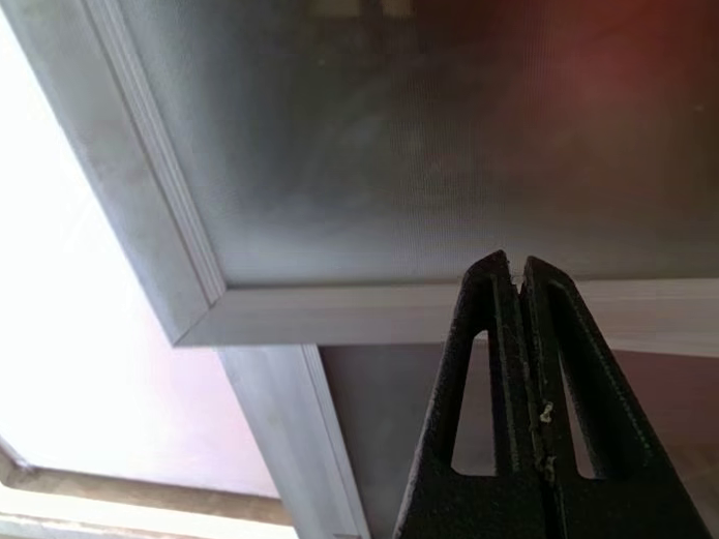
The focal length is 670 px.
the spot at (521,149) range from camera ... 11.3 in.
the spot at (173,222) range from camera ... 14.4 in.
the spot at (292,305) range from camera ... 15.2 in.
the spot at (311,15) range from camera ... 10.7 in.
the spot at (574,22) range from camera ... 9.7 in.
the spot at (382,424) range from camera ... 17.8 in.
